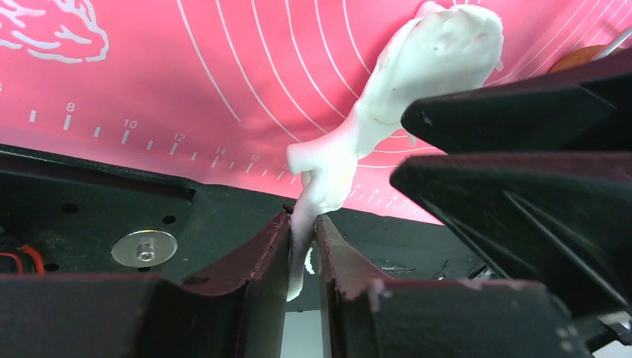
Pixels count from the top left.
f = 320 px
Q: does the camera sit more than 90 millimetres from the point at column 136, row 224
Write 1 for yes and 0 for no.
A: 1
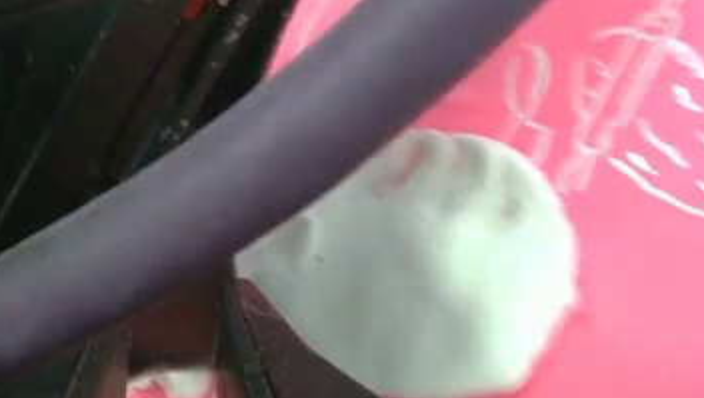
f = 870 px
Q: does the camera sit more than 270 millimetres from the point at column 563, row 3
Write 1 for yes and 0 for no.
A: 0
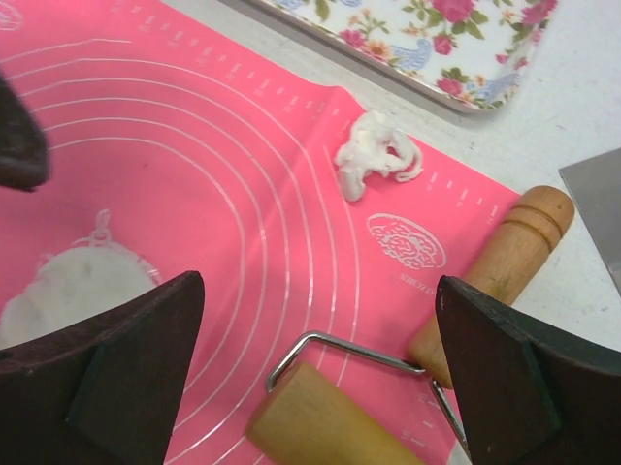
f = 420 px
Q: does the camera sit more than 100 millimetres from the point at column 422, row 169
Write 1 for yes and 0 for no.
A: 1
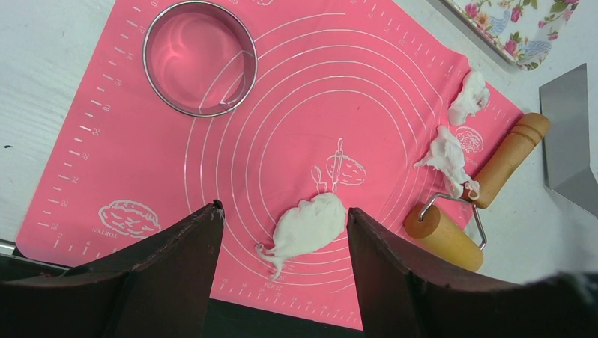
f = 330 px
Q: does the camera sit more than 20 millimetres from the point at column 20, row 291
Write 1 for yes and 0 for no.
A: 1
